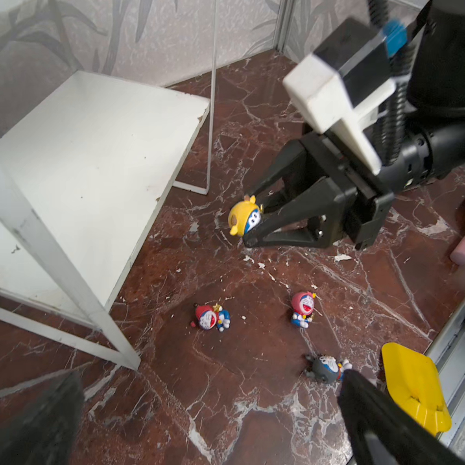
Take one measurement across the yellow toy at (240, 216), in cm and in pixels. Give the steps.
True span ≈ 2.8 cm
Edge pixels: (230, 225), (257, 205)
Apparent span = √((257 − 230)² + (225 − 205)²) = 34 px
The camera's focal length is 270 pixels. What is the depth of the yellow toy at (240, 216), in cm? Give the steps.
Distance = focal length × true span ÷ apparent span = 270 × 2.8 ÷ 34 = 22.2 cm
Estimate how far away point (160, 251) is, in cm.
41.3
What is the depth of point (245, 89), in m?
0.679
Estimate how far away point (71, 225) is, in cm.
23.5
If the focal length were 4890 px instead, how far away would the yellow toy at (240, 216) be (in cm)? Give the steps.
Distance = focal length × true span ÷ apparent span = 4890 × 2.8 ÷ 34 = 402.7 cm
